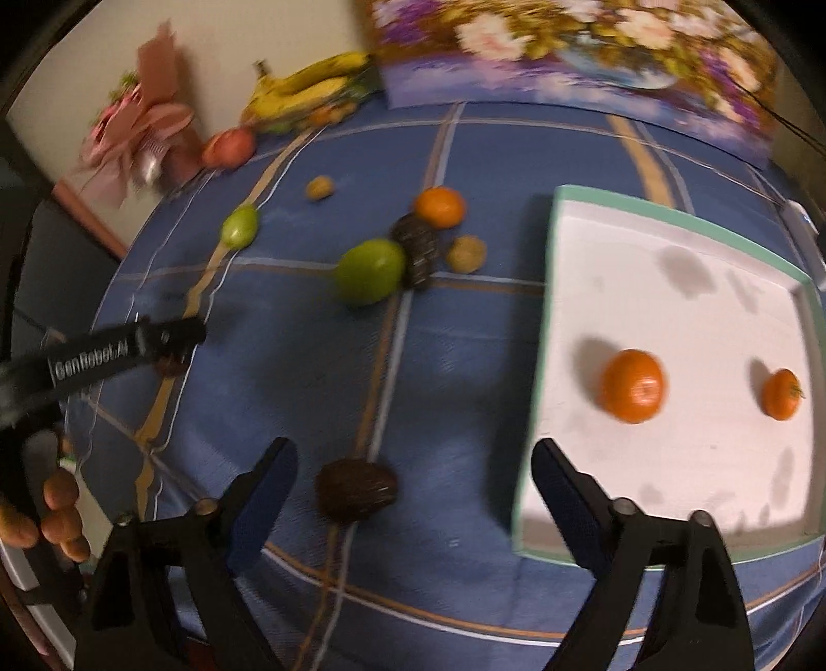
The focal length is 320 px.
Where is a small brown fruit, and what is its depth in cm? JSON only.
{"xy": [465, 254], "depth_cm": 19.7}
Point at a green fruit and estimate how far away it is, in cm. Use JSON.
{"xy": [368, 271], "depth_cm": 18.7}
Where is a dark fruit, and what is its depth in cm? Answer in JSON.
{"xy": [418, 248], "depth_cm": 19.3}
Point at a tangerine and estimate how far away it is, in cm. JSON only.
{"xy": [440, 207], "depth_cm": 20.8}
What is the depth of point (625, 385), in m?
0.13
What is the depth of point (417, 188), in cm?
25.2
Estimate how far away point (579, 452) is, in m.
0.15
